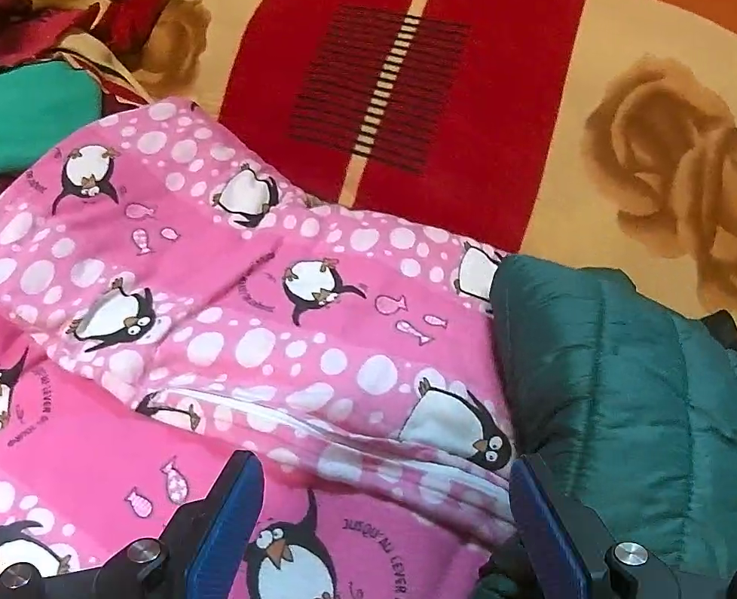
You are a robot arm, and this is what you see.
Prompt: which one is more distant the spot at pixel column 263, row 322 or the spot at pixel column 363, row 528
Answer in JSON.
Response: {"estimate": "spot at pixel column 263, row 322"}

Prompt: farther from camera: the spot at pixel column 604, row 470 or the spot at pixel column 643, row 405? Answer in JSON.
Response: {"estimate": "spot at pixel column 643, row 405"}

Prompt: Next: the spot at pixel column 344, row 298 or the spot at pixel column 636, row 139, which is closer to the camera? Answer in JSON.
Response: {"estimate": "spot at pixel column 344, row 298"}

